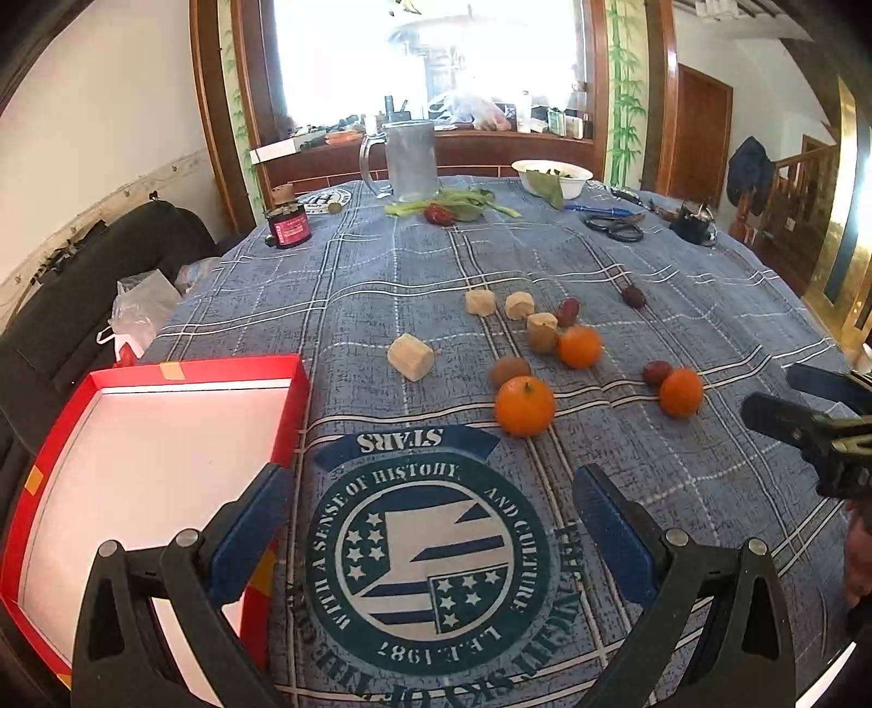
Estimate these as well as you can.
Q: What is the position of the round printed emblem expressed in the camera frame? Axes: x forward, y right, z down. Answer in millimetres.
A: (139, -2, 90)
